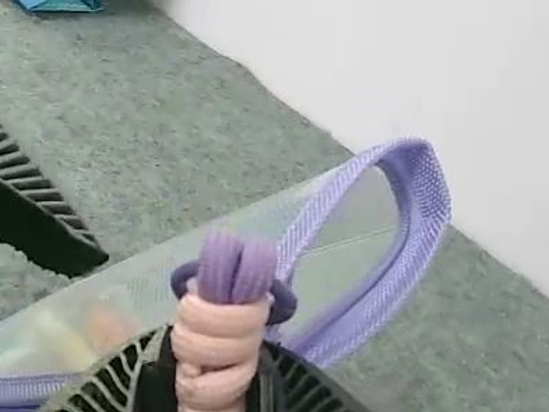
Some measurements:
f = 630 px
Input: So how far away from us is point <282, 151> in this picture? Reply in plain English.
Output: It's about 20.4 inches away.
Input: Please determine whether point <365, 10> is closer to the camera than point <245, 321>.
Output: No.
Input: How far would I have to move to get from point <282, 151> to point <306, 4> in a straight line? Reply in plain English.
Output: approx 5.1 inches
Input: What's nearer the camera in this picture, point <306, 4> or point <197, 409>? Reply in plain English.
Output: Point <197, 409> sits closer.
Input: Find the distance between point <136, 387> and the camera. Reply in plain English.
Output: Looks like 4.0 inches.
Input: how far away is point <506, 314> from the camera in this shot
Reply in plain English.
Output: Approximately 18.4 inches.
